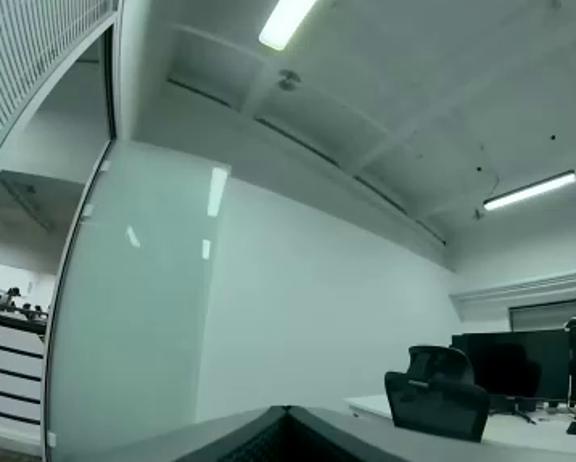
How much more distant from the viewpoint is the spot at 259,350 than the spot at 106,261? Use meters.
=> 0.54 m
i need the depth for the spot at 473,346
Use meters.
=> 1.15 m
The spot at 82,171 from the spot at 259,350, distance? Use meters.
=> 2.19 m
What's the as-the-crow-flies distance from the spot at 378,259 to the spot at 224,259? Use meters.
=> 1.93 m
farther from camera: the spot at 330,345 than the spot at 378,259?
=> no
